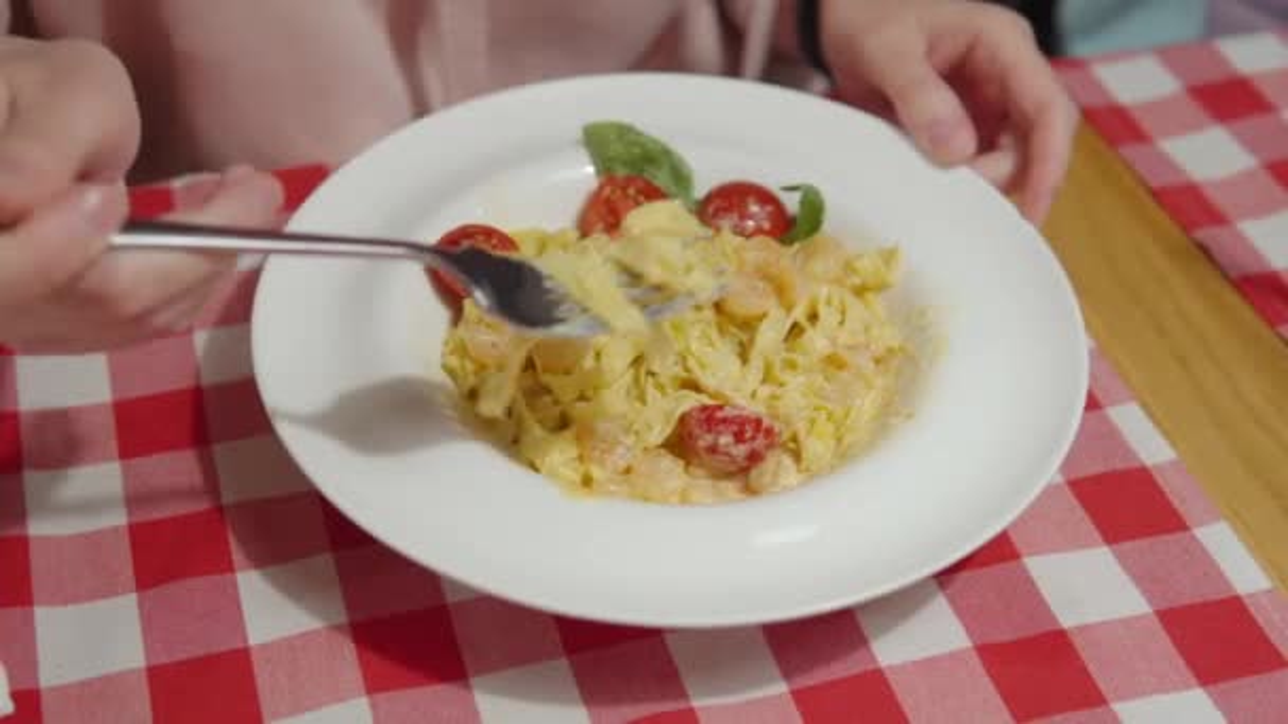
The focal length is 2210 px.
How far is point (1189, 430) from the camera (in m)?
0.785
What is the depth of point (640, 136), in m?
0.817
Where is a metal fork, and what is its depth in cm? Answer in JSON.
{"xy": [469, 267], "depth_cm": 66.8}
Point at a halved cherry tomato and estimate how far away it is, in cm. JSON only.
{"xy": [725, 437], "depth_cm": 71.6}
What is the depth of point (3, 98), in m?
0.642
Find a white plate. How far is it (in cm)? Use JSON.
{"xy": [668, 551], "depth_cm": 66.1}
